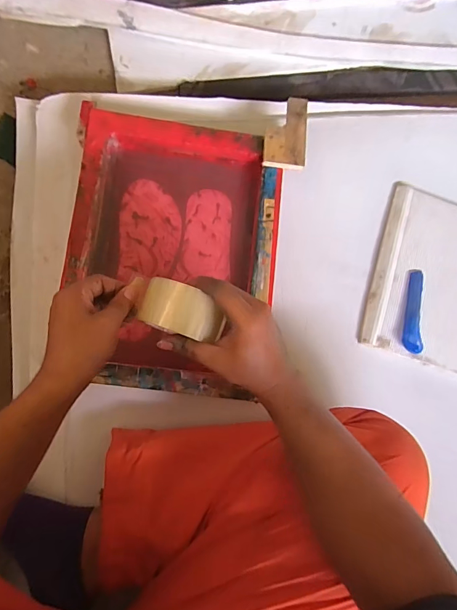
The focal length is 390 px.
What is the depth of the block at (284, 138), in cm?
62.3
